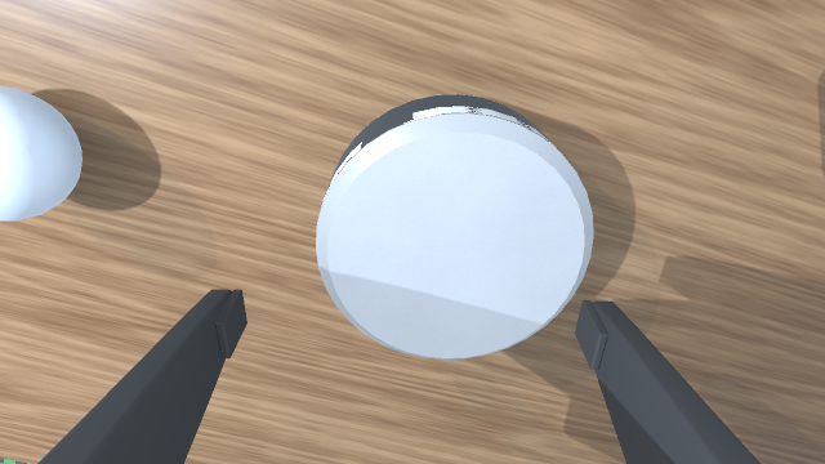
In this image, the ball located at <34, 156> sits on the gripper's left.
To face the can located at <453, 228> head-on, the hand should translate 12mm right and 12mm up.
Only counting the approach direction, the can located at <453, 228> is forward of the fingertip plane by 23mm.
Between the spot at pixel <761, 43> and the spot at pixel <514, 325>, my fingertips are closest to the spot at pixel <514, 325>.
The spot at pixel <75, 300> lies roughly 148mm from the fingertips.
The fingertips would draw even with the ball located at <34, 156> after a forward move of 26mm.
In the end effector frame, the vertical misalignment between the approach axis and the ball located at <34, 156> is 33mm up.
